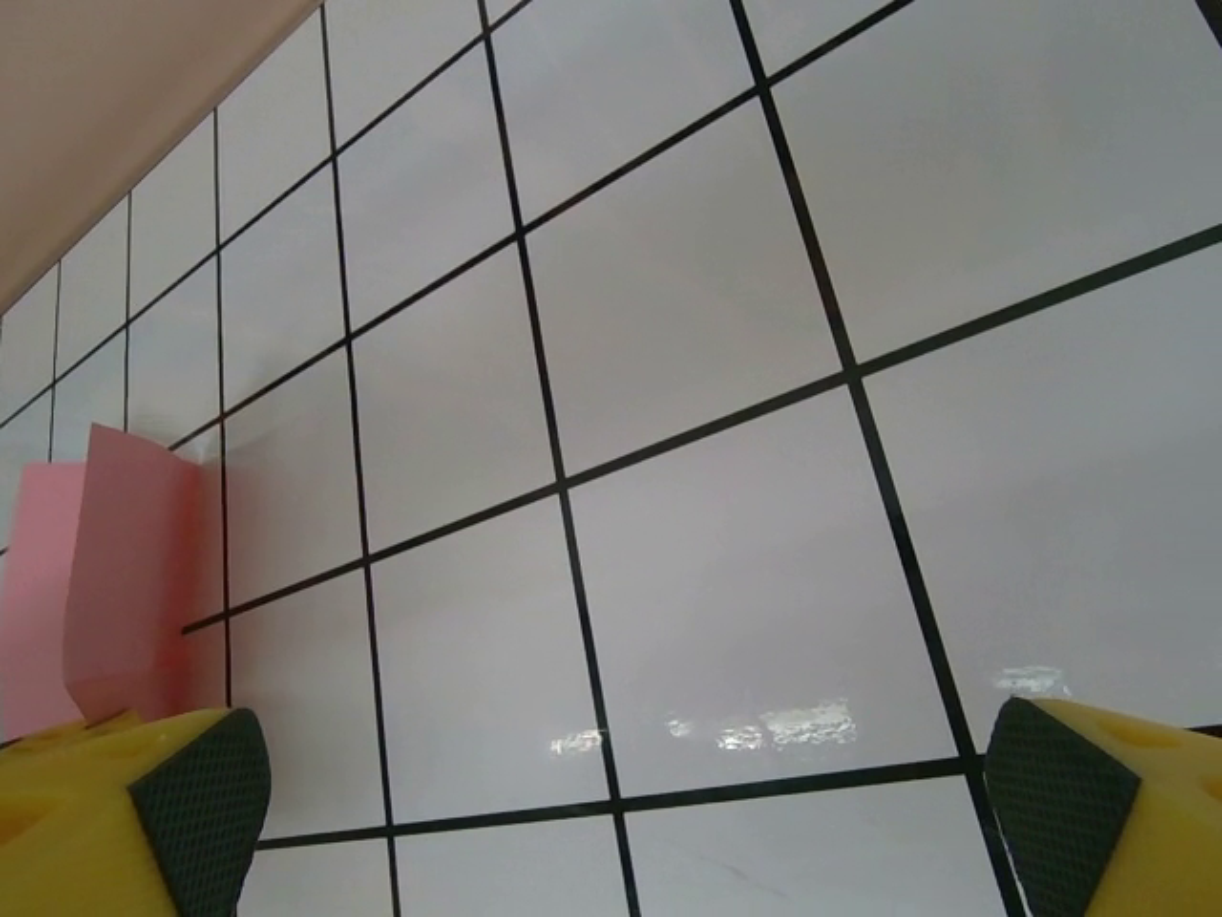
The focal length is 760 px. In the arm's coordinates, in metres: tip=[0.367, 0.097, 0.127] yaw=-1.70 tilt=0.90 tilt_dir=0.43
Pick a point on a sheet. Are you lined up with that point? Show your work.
Sheet: at (115, 554)
Spot straight below the gripper: (885, 701)
Gap right in the picture ≈ -0.323 m
Gap up in the picture ≈ 0.061 m
Picture right, in the arm's axes = (cos(yaw), sin(yaw)) = (cos(-1.70), sin(-1.70)) = (-0.129, -0.992)
Picture up, in the arm's axes = (-sin(yaw), cos(yaw)) = (0.992, -0.129)
Move = gap right × picture right + gap up × picture up = -0.323 × (-0.129, -0.992) + 0.061 × (0.992, -0.129) = (0.102, 0.313) m
Goal = tip + move = (0.367, 0.097) + (0.102, 0.313) = (0.469, 0.410) m
Distance to move = √(0.102² + 0.313²) = 0.329 m
Lined up (within 0.02 m)? 0.329 ≥ 0.02, so no
